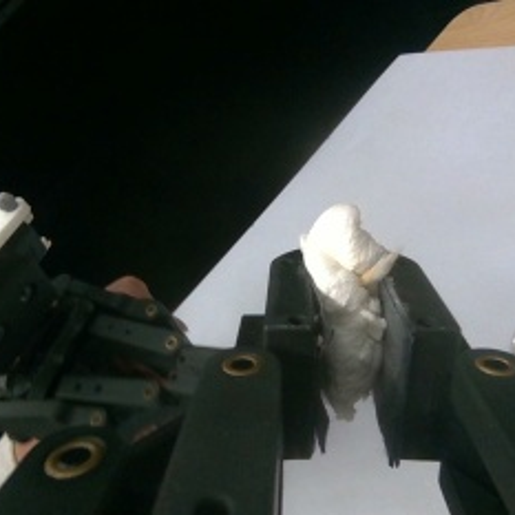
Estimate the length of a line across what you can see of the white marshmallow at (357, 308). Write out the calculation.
True size ≈ 3.8 cm
Edges: (340, 204), (371, 392)
Size in pixels = sqrt((371 - 340)^2 + (392 - 204)^2) = 191 px
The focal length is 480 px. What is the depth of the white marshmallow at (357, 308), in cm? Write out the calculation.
Distance from the camera = focal length * true size / size in pixels = 480 * 3.8 / 191 = 9.5 cm
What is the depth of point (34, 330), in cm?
20.1
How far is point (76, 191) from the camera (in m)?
0.857
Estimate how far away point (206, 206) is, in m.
0.967
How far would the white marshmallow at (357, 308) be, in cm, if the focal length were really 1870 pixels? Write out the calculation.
Distance from the camera = focal length * true size / size in pixels = 1870 * 3.8 / 191 = 37.2 cm
